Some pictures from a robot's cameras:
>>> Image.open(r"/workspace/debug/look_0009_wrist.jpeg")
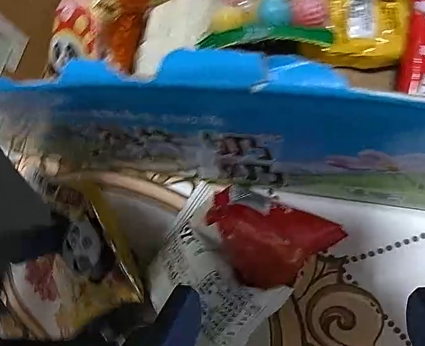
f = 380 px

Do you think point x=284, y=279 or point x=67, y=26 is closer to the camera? point x=284, y=279
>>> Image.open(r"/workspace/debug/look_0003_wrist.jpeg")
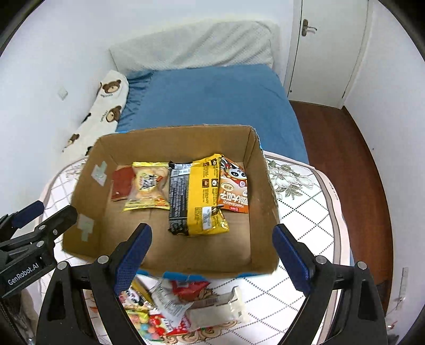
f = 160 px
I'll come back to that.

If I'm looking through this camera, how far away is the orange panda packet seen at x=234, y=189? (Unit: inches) 11.2
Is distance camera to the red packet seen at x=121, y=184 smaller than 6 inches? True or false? false
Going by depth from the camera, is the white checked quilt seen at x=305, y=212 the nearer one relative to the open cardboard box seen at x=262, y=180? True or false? false
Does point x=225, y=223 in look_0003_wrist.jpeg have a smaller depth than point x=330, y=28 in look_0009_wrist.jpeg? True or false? false
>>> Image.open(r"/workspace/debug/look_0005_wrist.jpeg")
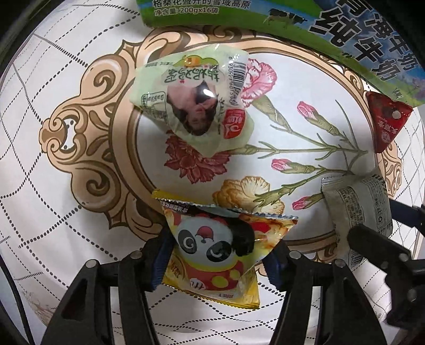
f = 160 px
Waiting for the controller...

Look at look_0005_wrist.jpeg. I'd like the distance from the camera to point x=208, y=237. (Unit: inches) 3.5
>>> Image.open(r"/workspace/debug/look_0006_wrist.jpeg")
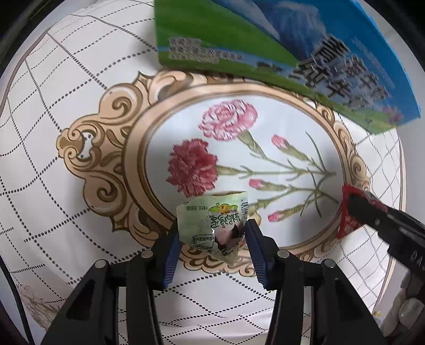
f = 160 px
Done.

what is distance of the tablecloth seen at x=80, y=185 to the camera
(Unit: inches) 4.9
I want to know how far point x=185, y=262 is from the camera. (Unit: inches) 5.5
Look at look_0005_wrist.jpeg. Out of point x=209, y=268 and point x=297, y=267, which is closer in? point x=297, y=267
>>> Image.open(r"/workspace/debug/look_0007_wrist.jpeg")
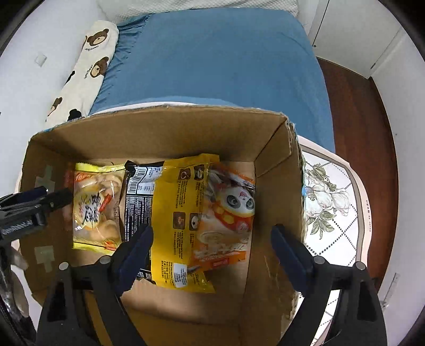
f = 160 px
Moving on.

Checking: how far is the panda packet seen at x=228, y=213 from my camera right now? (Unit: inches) 5.9
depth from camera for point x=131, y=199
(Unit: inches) 6.5
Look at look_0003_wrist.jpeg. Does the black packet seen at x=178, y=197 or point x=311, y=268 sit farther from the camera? black packet seen at x=178, y=197
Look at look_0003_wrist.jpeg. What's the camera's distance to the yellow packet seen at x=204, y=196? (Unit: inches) 11.1
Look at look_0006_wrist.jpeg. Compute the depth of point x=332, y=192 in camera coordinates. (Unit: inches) 6.3
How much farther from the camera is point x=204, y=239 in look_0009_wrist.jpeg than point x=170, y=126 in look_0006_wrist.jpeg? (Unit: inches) 2.0
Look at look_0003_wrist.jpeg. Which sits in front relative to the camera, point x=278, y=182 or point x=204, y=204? point x=204, y=204
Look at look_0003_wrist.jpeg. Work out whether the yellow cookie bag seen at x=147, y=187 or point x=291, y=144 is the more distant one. point x=291, y=144
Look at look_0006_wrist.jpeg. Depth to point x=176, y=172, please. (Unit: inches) 5.3
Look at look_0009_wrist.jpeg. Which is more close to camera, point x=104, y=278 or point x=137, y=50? point x=104, y=278
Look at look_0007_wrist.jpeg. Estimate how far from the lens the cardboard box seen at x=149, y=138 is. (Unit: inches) 5.7
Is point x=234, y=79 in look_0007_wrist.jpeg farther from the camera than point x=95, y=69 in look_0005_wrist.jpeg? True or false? true
